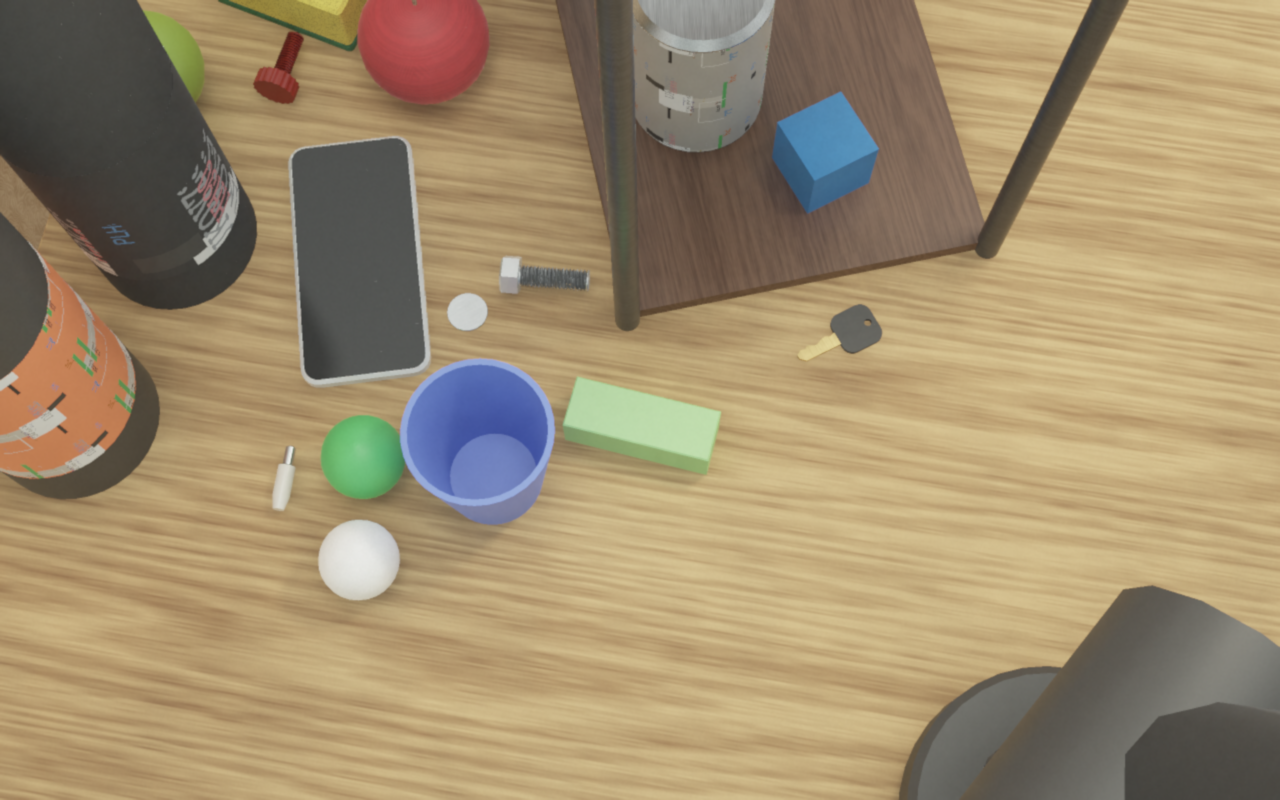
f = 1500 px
### Need depth of the cup located at (479, 439) from the camera.
~78.5 cm.

### How far is the key located at (847, 333) from where the picture was taken?
~80.4 cm.

### Please compute the straight-line distance between the ball located at (358, 560) and the cup located at (479, 439).
~9.6 cm.

### Could you tell me how far apart the key located at (847, 333) and the phone located at (358, 262) really are?
~26.7 cm.

